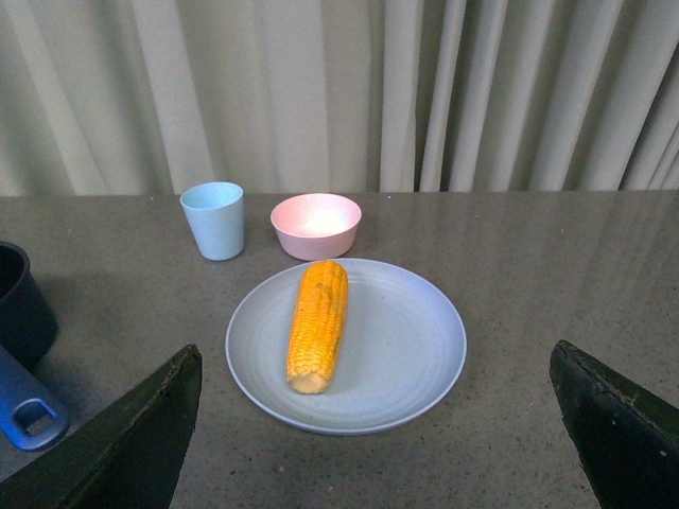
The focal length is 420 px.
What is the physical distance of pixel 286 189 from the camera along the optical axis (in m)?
0.718

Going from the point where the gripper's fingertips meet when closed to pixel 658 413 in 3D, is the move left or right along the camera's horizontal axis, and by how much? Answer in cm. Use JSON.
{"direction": "right", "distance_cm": 4.8}

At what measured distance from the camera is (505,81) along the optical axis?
621 mm

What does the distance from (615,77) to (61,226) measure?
0.859 m

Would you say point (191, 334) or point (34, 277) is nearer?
point (191, 334)

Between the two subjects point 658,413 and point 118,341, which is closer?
point 658,413

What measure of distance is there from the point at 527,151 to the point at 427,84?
0.219m

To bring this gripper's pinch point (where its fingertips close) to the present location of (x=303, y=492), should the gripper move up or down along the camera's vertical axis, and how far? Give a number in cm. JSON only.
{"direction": "down", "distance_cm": 14.6}

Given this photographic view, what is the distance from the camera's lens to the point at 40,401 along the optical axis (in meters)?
0.266

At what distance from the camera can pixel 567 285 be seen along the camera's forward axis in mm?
501

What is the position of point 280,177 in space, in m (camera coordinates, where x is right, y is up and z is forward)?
(-0.099, 0.137, 0.709)

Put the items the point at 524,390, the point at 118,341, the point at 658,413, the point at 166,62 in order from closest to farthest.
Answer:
the point at 658,413, the point at 524,390, the point at 118,341, the point at 166,62

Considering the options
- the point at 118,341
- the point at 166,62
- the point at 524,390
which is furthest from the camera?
the point at 166,62

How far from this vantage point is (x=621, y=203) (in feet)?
2.233

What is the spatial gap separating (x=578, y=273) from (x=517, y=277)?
0.080 meters

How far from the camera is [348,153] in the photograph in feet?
2.251

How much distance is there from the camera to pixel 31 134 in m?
0.682

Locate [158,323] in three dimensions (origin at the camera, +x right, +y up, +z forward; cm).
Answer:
(-19.4, -6.9, 45.1)

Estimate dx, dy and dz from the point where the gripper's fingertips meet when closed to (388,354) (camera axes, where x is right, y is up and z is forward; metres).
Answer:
(0.039, -0.069, 0.304)

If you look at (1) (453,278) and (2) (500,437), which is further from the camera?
(1) (453,278)

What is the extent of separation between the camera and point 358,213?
56.7 cm

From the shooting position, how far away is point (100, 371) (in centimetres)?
39.8

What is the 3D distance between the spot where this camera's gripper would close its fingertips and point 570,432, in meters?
0.046

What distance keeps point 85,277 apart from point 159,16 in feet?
1.164

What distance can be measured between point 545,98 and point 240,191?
0.492 metres

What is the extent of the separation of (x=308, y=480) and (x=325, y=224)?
1.204 feet

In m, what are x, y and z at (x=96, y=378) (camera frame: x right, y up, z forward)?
(-0.228, -0.111, 0.392)
